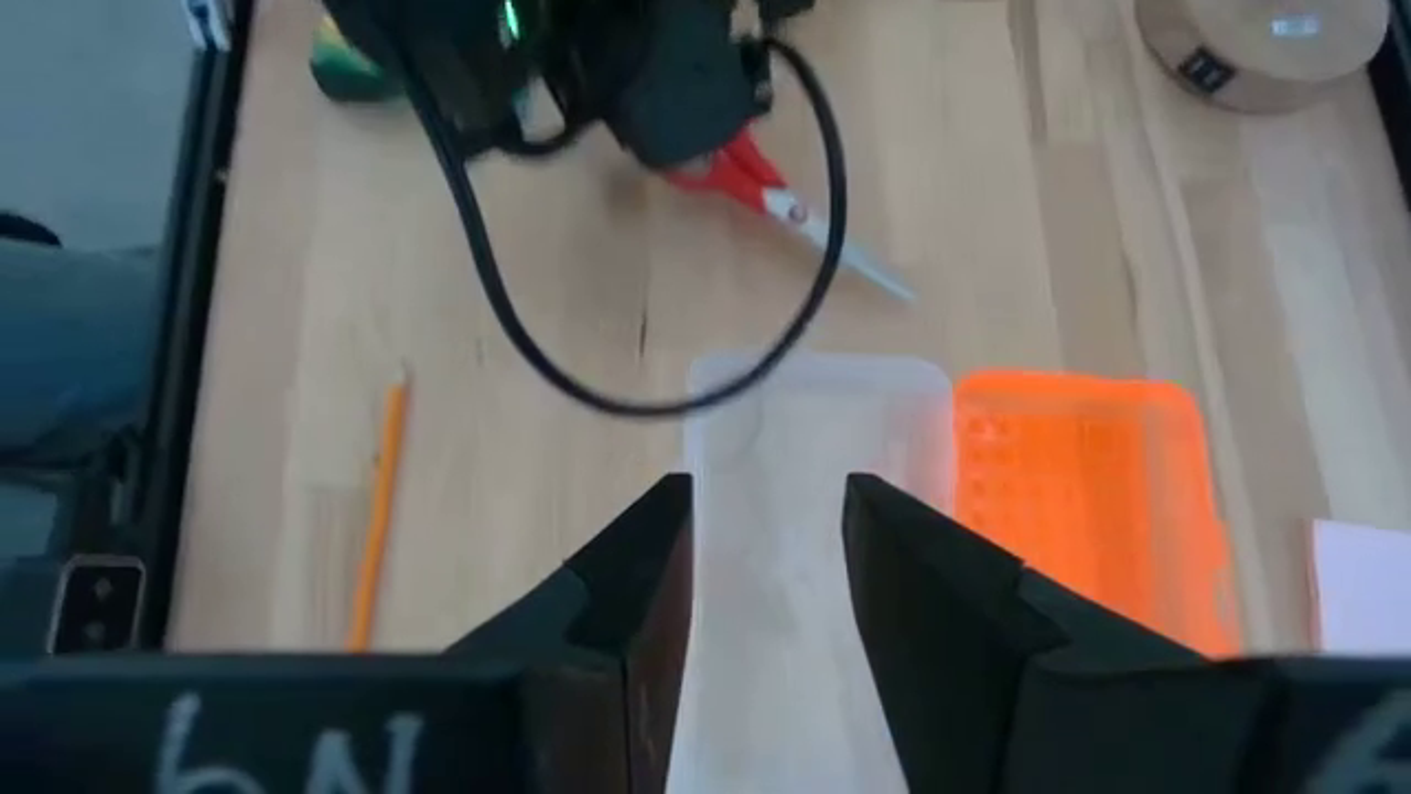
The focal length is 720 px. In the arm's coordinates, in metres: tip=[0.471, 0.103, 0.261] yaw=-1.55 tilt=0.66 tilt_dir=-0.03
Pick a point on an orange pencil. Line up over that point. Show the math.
Orange pencil: at (393, 411)
Going straight down, the gripper lands at: (704, 587)
Offset right in the image ≈ -0.165 m
Offset up in the image ≈ 0.089 m
Image right, in the arm's axes = (cos(yaw), sin(yaw)) = (cos(-1.55), sin(-1.55)) = (0.021, -1.000)
Image up, in the arm's axes = (-sin(yaw), cos(yaw)) = (1.000, 0.021)
Move = offset right × image right + offset up × image up = -0.165 × (0.021, -1.000) + 0.089 × (1.000, 0.021) = (0.086, 0.167) m
Goal = tip + move = (0.471, 0.103) + (0.086, 0.167) = (0.557, 0.270) m
Distance to move = √(0.086² + 0.167²) = 0.188 m
Already lined up (within 0.02 m)? 0.188 ≥ 0.02, so no
